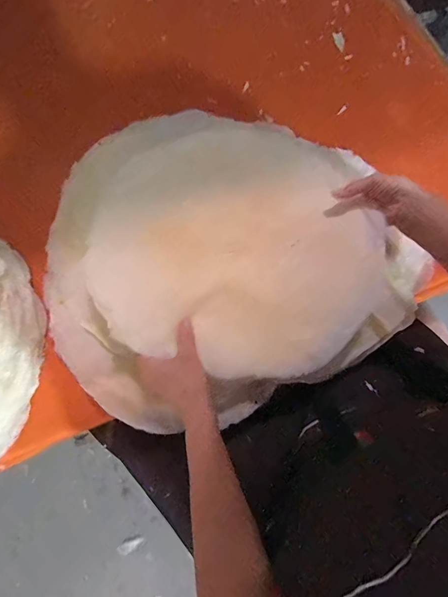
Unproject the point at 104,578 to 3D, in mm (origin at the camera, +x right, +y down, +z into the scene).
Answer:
(-304, 715, 857)

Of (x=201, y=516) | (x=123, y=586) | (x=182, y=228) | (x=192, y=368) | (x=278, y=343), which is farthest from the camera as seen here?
(x=123, y=586)

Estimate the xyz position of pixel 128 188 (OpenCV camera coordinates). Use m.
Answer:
(-0.139, -0.160, 0.487)

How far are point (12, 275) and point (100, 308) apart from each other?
120 mm

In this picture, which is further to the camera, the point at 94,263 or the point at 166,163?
the point at 166,163

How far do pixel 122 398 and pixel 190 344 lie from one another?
11.3 centimetres

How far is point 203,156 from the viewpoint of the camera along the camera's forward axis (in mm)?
501

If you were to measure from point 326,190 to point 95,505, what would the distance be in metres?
0.969

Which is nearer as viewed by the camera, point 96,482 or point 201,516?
point 201,516

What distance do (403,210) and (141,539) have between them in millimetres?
990

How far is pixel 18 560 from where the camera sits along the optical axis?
86.8 centimetres

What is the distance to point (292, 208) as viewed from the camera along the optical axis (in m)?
0.469

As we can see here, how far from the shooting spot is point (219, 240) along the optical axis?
46.6 centimetres

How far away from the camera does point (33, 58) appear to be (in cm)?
61.2

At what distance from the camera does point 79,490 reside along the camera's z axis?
912 mm

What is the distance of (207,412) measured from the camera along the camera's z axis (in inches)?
14.02

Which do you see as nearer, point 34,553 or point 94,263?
point 94,263

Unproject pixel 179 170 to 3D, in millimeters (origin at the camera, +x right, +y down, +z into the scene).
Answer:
(-66, -191, 497)

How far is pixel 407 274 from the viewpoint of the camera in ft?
1.548

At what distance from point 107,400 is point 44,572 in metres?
0.803

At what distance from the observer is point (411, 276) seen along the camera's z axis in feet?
1.554

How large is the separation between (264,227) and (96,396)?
31.2cm

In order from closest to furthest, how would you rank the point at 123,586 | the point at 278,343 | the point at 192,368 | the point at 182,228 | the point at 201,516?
the point at 201,516 < the point at 192,368 < the point at 278,343 < the point at 182,228 < the point at 123,586
